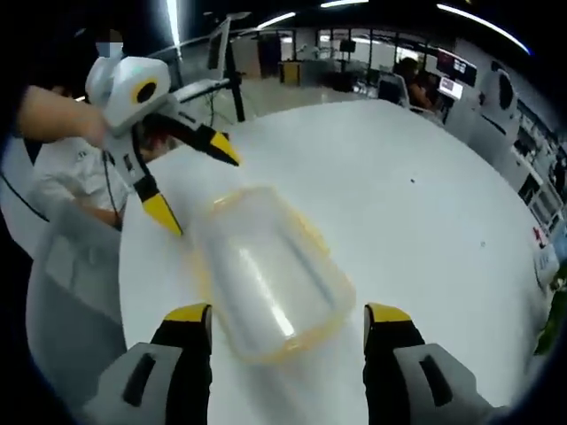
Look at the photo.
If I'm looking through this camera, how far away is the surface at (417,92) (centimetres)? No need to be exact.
137 cm.
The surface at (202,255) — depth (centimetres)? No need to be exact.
24 cm.
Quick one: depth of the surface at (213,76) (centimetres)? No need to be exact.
50 cm.
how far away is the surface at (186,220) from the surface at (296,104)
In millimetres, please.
3103 mm.
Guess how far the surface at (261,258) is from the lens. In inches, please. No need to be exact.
9 in.
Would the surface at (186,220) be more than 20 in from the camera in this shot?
No.
